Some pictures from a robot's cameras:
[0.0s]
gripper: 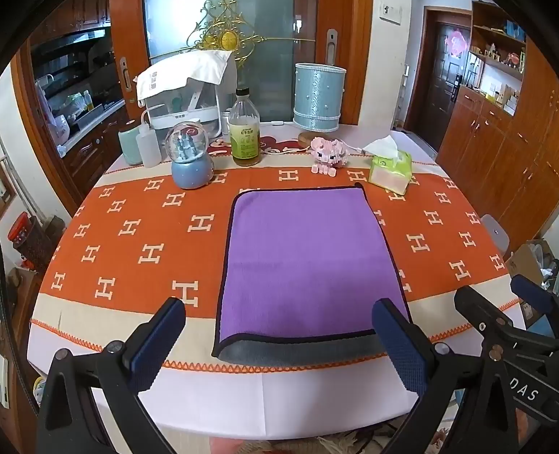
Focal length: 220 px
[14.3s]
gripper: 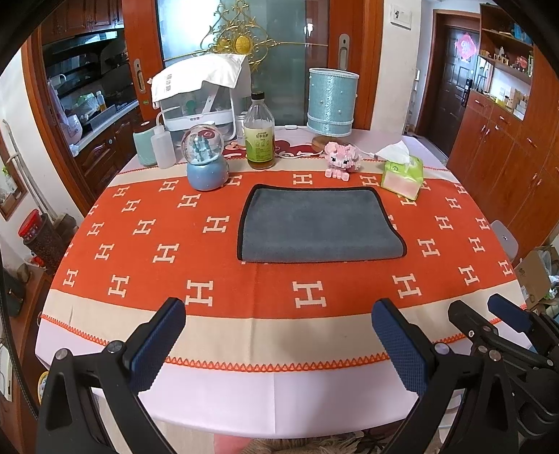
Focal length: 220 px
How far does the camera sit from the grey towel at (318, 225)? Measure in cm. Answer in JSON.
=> {"value_cm": 40.9}
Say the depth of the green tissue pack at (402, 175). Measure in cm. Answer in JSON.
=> {"value_cm": 46.2}
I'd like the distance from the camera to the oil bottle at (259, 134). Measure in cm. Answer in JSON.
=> {"value_cm": 48.6}
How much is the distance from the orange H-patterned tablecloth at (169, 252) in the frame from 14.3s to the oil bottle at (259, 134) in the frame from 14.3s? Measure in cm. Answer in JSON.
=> {"value_cm": 32.6}
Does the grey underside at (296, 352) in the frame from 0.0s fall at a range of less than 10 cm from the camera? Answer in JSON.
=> {"value": false}
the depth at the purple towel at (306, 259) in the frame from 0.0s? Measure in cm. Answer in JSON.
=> {"value_cm": 36.0}
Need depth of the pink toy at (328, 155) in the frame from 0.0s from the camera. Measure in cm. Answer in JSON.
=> {"value_cm": 49.8}
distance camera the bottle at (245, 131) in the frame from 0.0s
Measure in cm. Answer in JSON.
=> {"value_cm": 47.4}
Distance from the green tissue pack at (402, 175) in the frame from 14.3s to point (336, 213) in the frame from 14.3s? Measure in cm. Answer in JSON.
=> {"value_cm": 20.4}
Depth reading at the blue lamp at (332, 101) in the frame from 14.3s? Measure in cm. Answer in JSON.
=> {"value_cm": 50.1}
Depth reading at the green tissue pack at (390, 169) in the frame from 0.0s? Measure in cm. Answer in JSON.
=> {"value_cm": 46.4}
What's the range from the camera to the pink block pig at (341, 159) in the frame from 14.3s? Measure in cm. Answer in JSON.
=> {"value_cm": 50.2}
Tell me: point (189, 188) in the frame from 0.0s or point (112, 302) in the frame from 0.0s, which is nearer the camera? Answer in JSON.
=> {"value": "point (112, 302) in the frame from 0.0s"}
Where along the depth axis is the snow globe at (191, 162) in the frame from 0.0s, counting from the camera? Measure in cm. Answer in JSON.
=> {"value_cm": 44.3}
